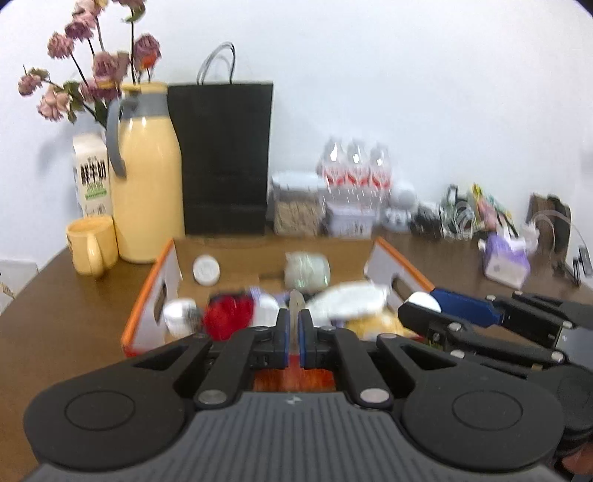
Prompt: Which object lies further away from the lens, point (x=71, y=227) or point (x=374, y=229)? Reply in plain English.
Response: That would be point (x=374, y=229).

Prompt: the depth at point (x=190, y=63) (mm)? Reply in plain English.
Response: 517 mm from the camera.

Prompt: Point (x=469, y=104) is how far from the camera (mm)? Reply in plain English.
Response: It's about 642 mm away.

Prompt: i need the depth for point (x=73, y=344)
Answer in mm. Reply in plain English.
Response: Close to 241 mm.

